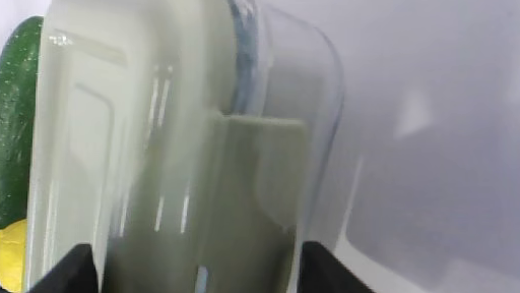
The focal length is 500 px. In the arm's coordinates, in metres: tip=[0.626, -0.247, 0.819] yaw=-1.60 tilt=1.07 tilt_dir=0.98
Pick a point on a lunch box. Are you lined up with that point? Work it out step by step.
Lunch box: pixel (168, 201)
Going straight down, the gripper lands at: (195, 277)
Error right in the image ≈ 0.019 m, after correcting for the viewing angle (in raw pixels, the point is left of the landing spot)
Error up in the image ≈ 0.018 m
Image right, in the arm's axes = (cos(yaw), sin(yaw)) = (cos(-1.60), sin(-1.60)) = (-0.029, -1.000)
Image up, in the arm's axes = (-sin(yaw), cos(yaw)) = (1.000, -0.029)
Move = error right * image right + error up * image up = 0.019 * (-0.029, -1.000) + 0.018 * (1.000, -0.029) = (0.017, -0.020) m
New position = tip + move = (0.626, -0.247) + (0.017, -0.020) = (0.643, -0.267) m
Distance to move = sqrt(0.017^2 + (-0.020)^2) = 0.026 m
Lined up (within 0.02 m)? 0.026 >= 0.02, so no
